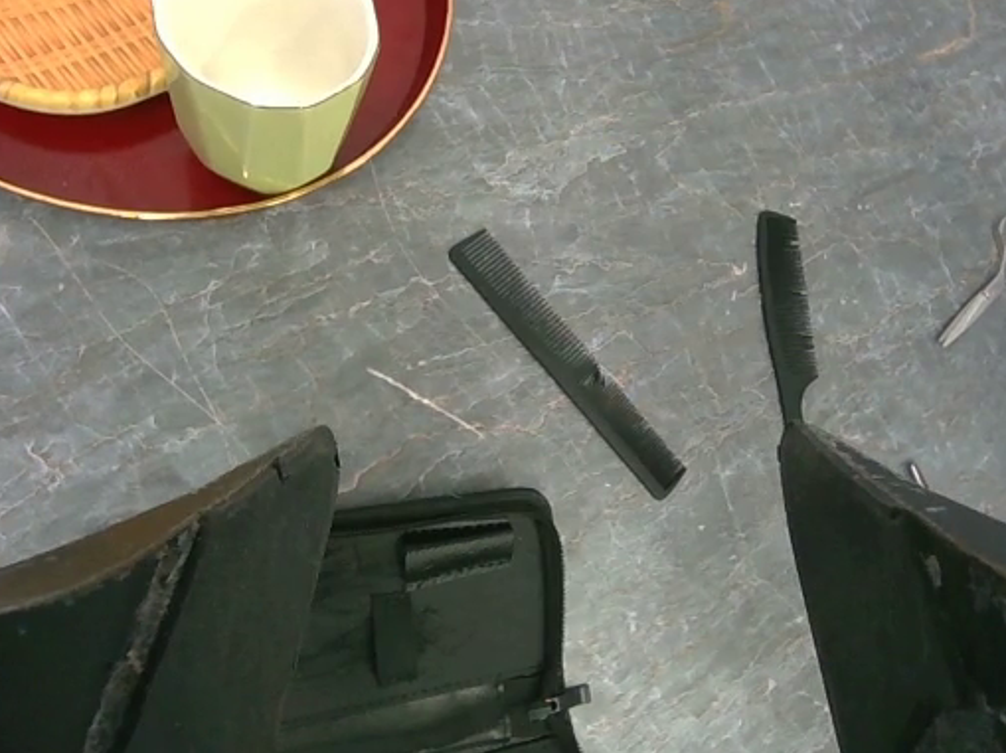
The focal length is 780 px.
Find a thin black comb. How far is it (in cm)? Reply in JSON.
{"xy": [483, 261], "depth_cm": 43.5}
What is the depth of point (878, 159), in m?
0.572
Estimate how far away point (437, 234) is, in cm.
42.9
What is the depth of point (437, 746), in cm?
35.8
